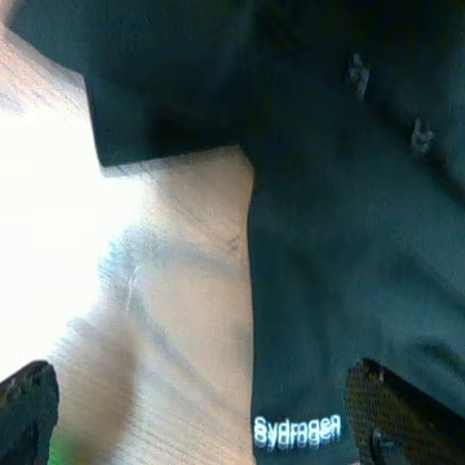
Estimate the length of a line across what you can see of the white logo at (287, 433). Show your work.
Physical size: about 5.4 cm
Edges: (253, 434), (340, 432)
Size in the image = sqrt((340 - 253)^2 + (434 - 432)^2) = 87 px
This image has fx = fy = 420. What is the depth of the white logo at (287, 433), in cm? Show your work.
Distance from the camera = focal length * physical size / size in the image = 420 * 5.4 / 87 = 26.1 cm
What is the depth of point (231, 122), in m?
0.193
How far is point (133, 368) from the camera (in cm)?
22.8
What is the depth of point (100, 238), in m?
0.203
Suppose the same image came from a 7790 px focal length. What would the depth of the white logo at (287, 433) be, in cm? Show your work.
Distance from the camera = focal length * physical size / size in the image = 7790 * 5.4 / 87 = 483.5 cm
